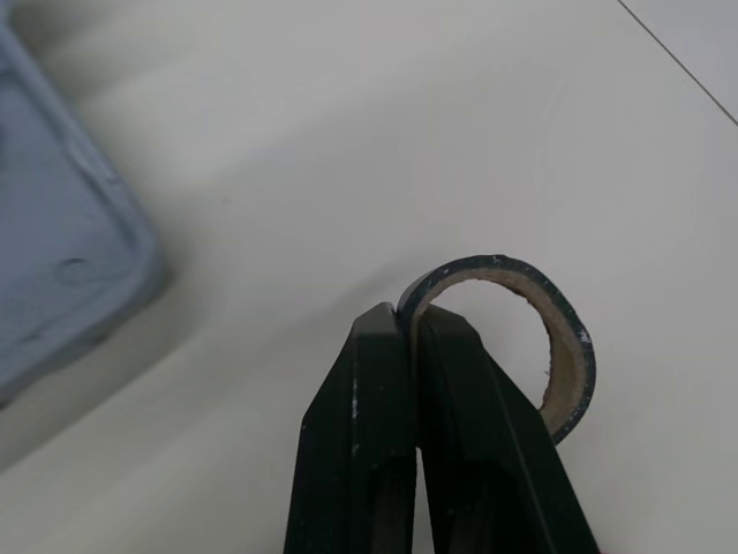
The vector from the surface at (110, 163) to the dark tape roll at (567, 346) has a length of 118 millimeters.
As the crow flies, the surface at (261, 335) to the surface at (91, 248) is 48 millimeters.
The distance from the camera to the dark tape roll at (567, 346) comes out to 83 millimeters.
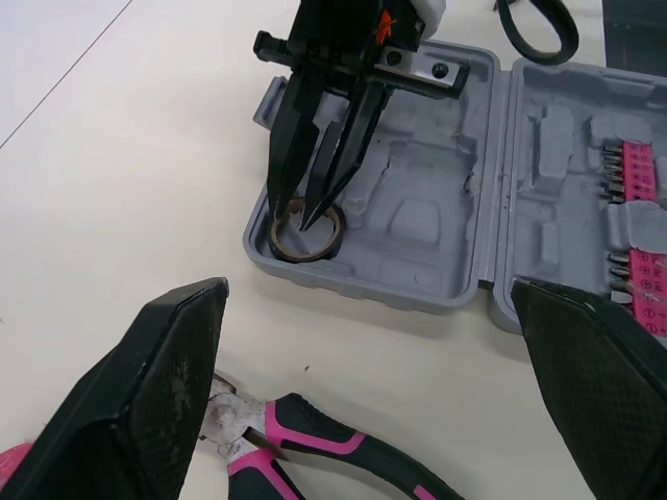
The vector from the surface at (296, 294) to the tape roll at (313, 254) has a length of 22 millimeters.
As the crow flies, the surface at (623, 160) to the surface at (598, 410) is 221 millimeters.
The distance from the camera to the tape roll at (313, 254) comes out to 206 millimeters.
